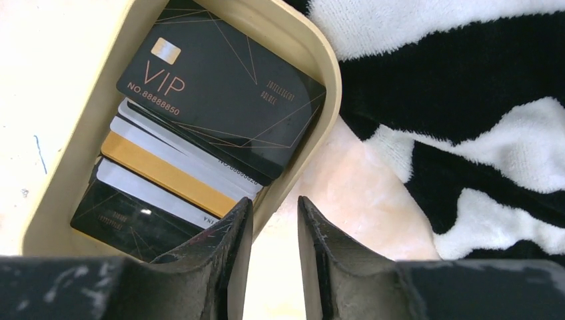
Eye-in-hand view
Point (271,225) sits 19.3 cm from the camera.
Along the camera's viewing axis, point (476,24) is 11.8 cm out.
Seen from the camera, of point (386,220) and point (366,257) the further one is point (386,220).
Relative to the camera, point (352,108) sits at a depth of 16.4 cm.
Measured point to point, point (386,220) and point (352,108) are 8.4 cm apart.
